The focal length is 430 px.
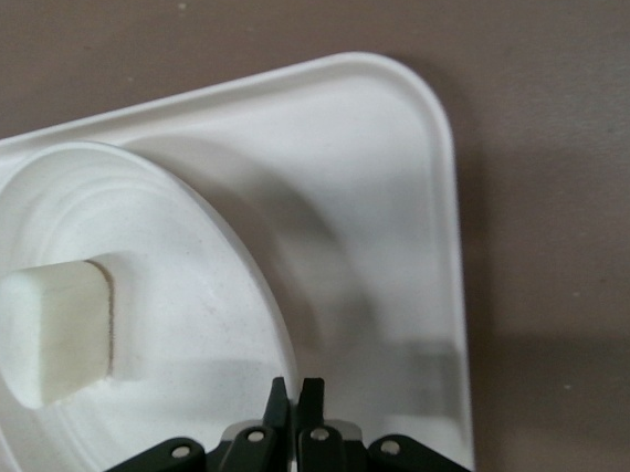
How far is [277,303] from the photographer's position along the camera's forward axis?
0.589 ft

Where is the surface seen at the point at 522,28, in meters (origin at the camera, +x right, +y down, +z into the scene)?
(0.064, -0.064, 0.130)

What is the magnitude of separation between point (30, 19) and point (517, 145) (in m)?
0.240

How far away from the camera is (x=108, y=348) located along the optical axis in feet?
0.724

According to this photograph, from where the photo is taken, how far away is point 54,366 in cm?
19.5

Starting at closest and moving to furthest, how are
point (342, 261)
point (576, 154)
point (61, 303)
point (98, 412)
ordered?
point (576, 154) < point (342, 261) < point (61, 303) < point (98, 412)

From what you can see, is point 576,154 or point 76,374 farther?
point 76,374

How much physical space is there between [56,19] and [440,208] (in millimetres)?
207

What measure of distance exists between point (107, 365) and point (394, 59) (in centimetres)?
20.0

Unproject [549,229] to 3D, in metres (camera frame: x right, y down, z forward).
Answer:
(0.075, -0.002, 0.134)

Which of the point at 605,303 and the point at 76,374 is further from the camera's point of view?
the point at 76,374

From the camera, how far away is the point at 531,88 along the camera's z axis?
0.430 ft

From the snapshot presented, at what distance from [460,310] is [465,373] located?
0.077 ft

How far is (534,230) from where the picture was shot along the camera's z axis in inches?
5.36

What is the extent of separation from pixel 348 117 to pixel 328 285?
0.210 ft

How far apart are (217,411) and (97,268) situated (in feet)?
0.304

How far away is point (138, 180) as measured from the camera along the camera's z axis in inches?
7.46

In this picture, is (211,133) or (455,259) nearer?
(455,259)

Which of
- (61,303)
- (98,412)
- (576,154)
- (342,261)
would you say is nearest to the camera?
(576,154)

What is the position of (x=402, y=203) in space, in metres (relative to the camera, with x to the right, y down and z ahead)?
(0.031, -0.011, 0.151)

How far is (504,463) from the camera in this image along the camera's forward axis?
0.150 metres

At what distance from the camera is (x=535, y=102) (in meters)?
0.131

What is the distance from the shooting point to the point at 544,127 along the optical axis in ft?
0.430
